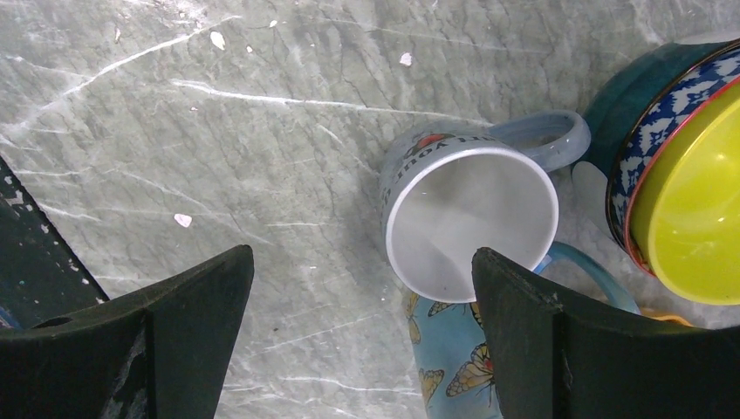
Input: Left or right: which way must the jaws travel to line up with the yellow bowl located at (698,209)?
Output: right
Input: In the direction the fingers point, how far is the small grey cup located at (472,223) ahead of the jaws? Give it in centimeters.
Output: 2.9
Input: Looking at the image, does the small grey cup located at (472,223) sit to the right of the end effector? Yes or no?
Output: Yes.
Input: How much space is there between your fingertips and the blue butterfly mug located at (454,367)? Give it in centimeters.
Output: 8.6
Input: gripper pushed 9 cm where it points... still short of the blue-patterned bowl located at (650,131)? Yes or no?
Output: No.
Input: What advance is still needed to bring the fingertips level with the yellow bowl located at (698,209)? Give it in centimeters.
Output: 4.5
Input: left shift needed to align gripper with the blue-patterned bowl located at (650,131)? Yes or no?
Output: No.
